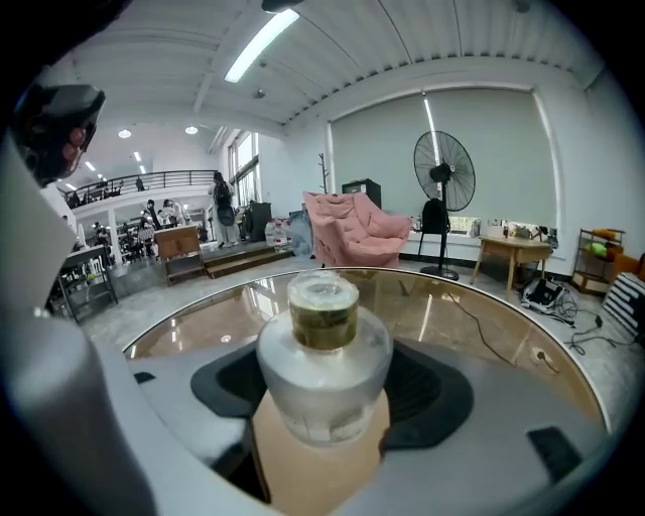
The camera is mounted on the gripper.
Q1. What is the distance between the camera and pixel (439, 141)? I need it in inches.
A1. 42.9 inches

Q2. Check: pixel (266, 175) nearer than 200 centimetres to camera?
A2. no

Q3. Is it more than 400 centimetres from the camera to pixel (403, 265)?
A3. no

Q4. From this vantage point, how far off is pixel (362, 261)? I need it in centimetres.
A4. 86.7 centimetres

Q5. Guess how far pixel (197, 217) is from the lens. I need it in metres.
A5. 6.673 metres

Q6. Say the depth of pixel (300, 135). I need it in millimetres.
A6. 2712 millimetres

